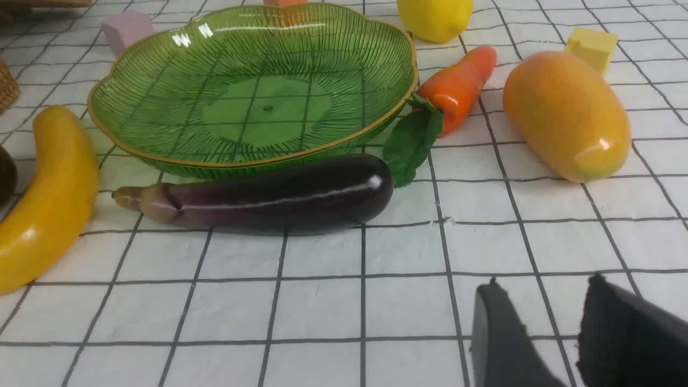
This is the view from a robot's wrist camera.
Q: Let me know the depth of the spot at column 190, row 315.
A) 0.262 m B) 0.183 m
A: A
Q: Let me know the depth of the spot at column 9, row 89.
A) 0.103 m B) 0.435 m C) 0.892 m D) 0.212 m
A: B
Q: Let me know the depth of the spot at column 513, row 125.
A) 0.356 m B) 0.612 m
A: A
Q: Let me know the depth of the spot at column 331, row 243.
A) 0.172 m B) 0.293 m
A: B
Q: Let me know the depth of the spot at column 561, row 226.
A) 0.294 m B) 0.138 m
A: A
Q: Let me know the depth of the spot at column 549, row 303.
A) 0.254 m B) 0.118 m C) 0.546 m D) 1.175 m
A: A
